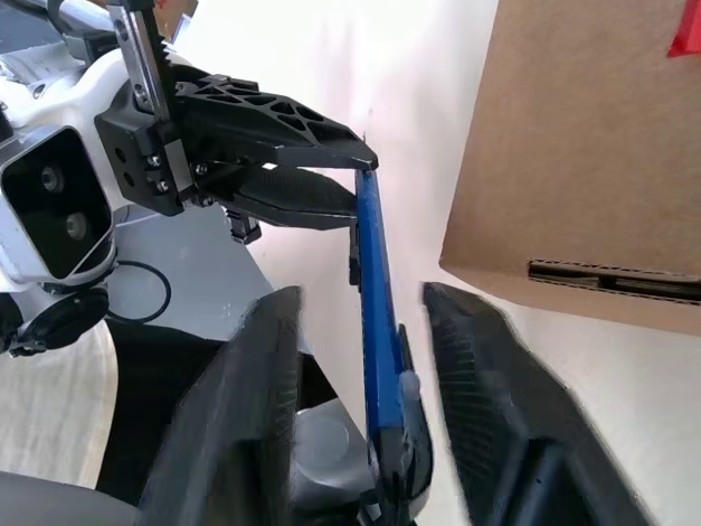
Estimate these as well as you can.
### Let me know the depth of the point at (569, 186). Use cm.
11.6 centimeters.

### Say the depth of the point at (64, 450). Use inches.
21.2 inches.

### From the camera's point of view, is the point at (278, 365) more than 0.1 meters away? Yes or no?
No.

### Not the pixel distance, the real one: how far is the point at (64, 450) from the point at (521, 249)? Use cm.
62.9 centimeters.

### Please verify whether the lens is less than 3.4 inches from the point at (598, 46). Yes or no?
No.

